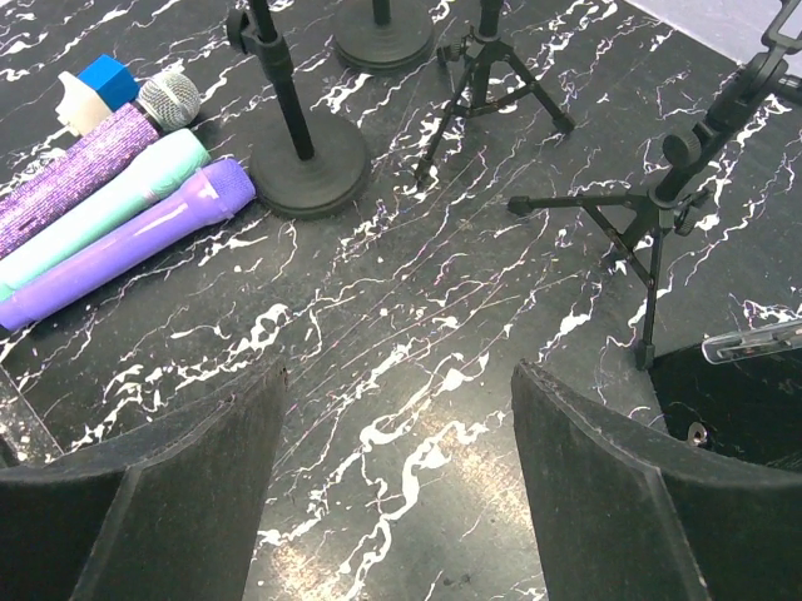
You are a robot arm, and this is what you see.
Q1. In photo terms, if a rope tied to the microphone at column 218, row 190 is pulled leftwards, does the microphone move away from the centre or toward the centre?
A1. away from the centre

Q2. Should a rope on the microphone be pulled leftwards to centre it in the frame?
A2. no

